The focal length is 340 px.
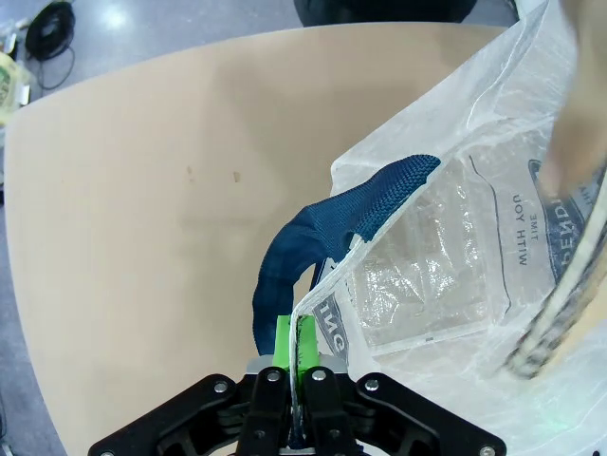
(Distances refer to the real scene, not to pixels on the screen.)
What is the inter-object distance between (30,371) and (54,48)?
1660mm

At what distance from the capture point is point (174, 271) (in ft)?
1.279

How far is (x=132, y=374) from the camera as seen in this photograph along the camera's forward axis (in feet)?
1.255

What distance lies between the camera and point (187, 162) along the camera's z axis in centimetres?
39.5

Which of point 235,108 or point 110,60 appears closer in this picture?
point 235,108

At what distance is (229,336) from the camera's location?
39.0cm

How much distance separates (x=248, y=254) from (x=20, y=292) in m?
0.356

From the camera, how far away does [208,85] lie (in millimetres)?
399

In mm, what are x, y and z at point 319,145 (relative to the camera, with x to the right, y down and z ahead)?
(19, -103, 402)

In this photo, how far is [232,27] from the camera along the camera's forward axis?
4.311 ft

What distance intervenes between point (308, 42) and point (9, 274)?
5.796 feet

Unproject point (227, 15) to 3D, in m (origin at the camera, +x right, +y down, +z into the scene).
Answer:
(-0.344, -0.977, 1.315)

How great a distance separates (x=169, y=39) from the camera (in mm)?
1304

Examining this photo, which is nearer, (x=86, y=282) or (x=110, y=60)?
(x=86, y=282)

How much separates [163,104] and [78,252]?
0.729ft

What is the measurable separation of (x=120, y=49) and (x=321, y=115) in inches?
56.64

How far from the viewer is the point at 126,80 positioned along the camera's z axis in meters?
0.395

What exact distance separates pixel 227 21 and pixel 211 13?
9.8cm

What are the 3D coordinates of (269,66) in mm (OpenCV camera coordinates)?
(-43, -211, 403)

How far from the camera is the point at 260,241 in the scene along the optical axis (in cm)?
39.5

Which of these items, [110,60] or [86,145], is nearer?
[86,145]
